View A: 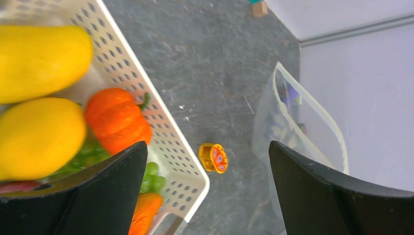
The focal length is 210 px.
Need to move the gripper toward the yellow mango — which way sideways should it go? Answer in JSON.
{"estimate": "left"}
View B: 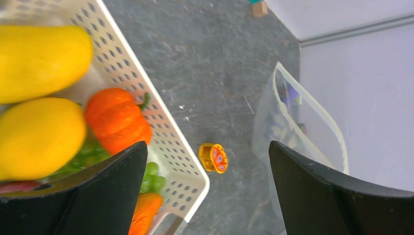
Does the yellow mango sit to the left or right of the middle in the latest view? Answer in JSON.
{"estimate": "left"}
